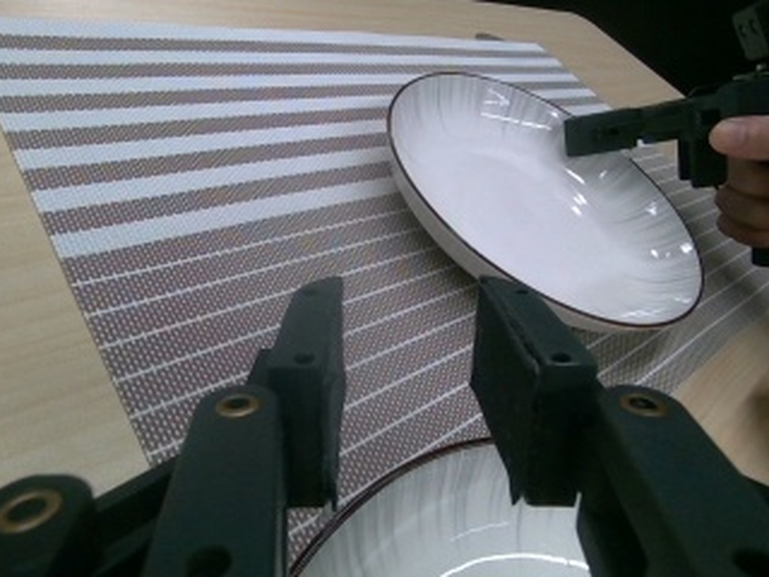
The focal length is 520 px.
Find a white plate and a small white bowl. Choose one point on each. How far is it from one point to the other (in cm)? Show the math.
White plate: at (436, 522), depth ≈ 13.9 cm
Small white bowl: at (561, 222), depth ≈ 29.7 cm
Gap across the image ≈ 13.7 cm
Depth gap = 29.7 - 13.9 = 15.8 cm
Distance = sqrt(gap across the image^2 + depth gap^2) = sqrt(13.7^2 + 15.8^2) = 20.9 cm
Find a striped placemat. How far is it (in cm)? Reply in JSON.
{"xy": [195, 135], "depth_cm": 23.9}
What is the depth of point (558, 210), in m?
0.30
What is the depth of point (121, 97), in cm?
23.8
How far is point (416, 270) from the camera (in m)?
0.24
